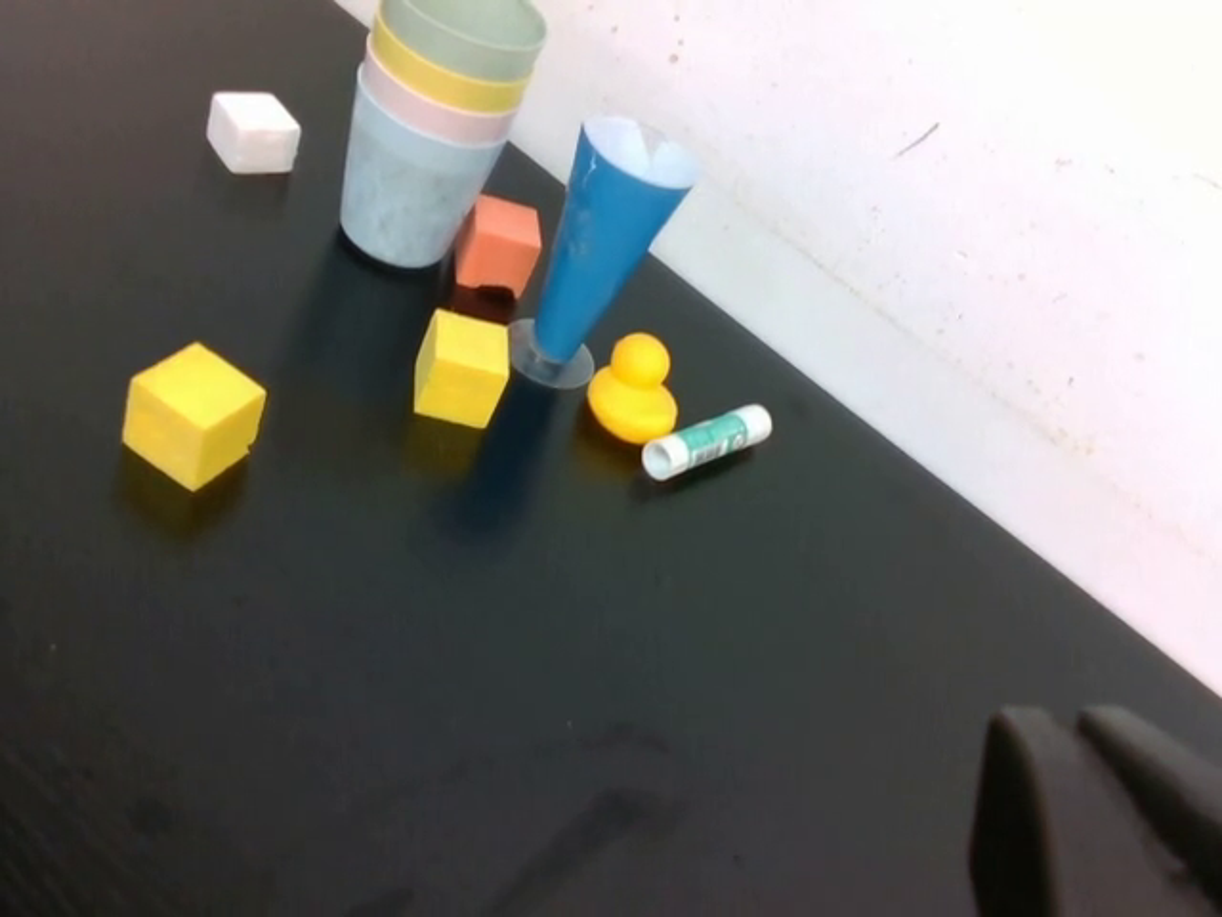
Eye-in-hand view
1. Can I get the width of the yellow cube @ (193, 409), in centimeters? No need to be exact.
approx. 6 centimeters
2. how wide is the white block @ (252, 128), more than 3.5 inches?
no
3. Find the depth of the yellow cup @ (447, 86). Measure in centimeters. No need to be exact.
approx. 53 centimeters
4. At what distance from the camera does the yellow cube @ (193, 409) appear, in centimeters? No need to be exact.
approx. 44 centimeters
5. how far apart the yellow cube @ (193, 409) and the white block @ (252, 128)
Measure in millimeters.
approx. 226 millimeters
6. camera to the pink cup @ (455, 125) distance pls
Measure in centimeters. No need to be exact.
approx. 54 centimeters
